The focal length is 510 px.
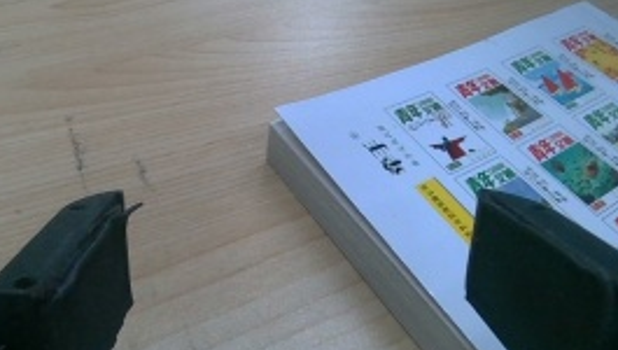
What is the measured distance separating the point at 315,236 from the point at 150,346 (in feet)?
0.216

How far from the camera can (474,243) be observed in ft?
0.350

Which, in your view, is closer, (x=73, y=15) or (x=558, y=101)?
(x=558, y=101)

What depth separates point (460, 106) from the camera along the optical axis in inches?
7.90

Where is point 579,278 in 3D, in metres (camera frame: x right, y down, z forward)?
(0.039, 0.015, 0.077)

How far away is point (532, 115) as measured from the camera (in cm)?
20.5

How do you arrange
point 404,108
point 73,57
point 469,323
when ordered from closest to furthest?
point 469,323 < point 404,108 < point 73,57

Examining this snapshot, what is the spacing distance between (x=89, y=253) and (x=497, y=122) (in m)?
0.165

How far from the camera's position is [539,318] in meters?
0.086

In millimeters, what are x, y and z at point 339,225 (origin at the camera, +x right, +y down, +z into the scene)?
(9, 17, 168)

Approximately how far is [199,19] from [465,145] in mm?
140

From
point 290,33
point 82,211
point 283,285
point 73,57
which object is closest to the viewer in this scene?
point 82,211

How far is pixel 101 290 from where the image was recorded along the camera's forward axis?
78mm

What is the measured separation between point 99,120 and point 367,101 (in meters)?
0.105

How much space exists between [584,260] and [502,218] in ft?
0.063

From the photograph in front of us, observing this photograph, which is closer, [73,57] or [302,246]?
[302,246]

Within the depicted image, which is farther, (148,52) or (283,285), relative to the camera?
(148,52)

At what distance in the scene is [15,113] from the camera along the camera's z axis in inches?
7.56

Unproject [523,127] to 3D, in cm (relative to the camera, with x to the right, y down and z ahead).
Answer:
(7.9, -1.7, 20.0)

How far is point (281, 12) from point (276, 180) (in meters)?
0.109

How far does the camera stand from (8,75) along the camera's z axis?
20.5cm

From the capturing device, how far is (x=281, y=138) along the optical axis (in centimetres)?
17.9

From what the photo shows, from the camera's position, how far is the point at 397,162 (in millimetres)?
175
